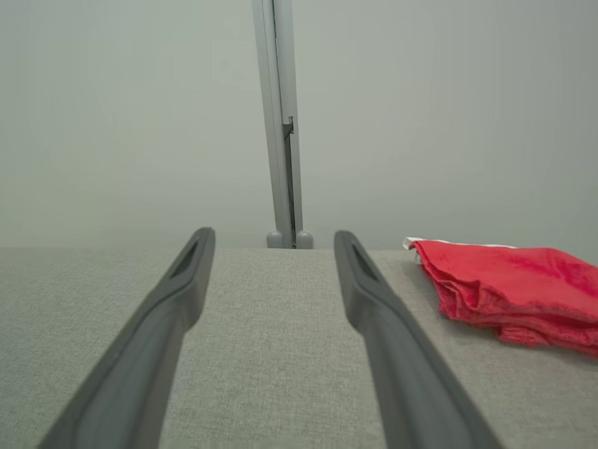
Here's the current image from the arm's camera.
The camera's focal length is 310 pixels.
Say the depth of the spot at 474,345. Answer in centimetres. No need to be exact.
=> 25cm
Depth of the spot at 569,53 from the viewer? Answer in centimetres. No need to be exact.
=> 48cm
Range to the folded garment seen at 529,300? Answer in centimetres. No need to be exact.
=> 23cm
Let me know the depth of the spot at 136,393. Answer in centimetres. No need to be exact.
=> 5cm
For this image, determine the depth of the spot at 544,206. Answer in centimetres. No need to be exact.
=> 60cm
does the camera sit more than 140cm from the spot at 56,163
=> nope
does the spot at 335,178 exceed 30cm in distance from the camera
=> yep
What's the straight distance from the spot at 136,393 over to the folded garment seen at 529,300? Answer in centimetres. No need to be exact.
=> 27cm
